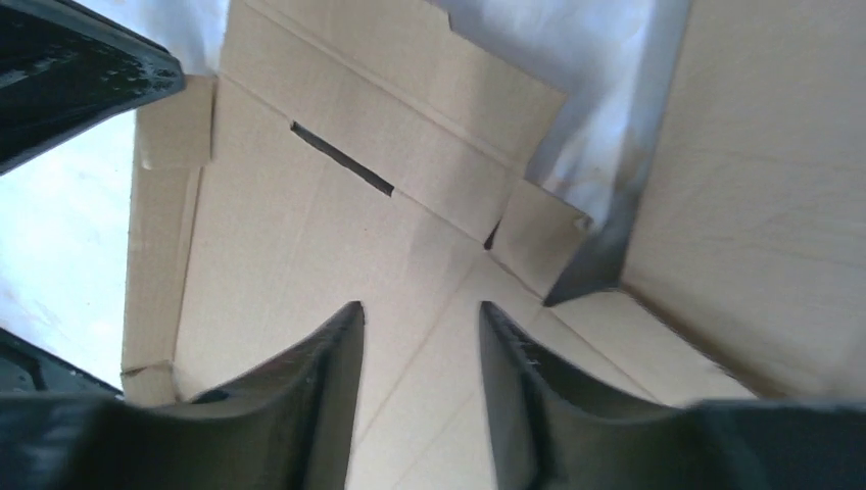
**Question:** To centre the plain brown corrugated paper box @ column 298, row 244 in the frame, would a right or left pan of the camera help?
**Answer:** Left.

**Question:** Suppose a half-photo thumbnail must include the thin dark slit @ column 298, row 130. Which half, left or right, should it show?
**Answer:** Left.

